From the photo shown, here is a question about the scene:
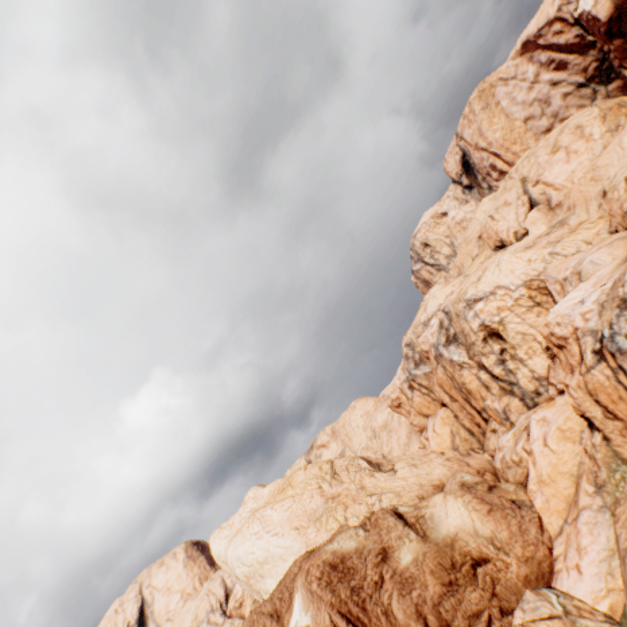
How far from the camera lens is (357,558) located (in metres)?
23.9

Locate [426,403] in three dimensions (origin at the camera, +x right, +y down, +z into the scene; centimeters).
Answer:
(1655, 1287, 6133)

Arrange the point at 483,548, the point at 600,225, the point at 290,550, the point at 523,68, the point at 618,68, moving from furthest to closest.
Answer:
the point at 523,68 → the point at 618,68 → the point at 600,225 → the point at 290,550 → the point at 483,548

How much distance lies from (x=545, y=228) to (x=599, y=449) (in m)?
34.1

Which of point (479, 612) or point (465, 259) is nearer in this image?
point (479, 612)

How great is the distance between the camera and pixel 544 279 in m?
37.7

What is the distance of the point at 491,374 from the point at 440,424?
782 inches

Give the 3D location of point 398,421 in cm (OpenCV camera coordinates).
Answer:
(1418, 1744, 6986)

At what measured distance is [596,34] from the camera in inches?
2076

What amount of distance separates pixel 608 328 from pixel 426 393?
42044 mm

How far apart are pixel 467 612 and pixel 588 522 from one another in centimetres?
839

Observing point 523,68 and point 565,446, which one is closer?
point 565,446

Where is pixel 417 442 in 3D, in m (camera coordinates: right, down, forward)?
(15.95, 19.38, 64.54)

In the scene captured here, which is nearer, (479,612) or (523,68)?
(479,612)

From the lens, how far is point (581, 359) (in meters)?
23.0

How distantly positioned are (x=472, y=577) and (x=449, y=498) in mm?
4713

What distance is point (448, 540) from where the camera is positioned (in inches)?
984

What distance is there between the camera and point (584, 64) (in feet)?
212

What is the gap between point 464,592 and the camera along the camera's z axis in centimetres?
2228

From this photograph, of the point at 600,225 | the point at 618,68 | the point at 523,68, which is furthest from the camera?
the point at 523,68

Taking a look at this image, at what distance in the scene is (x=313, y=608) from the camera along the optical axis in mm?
21513

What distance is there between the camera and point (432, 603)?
21758mm

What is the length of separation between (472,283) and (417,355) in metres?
20.9
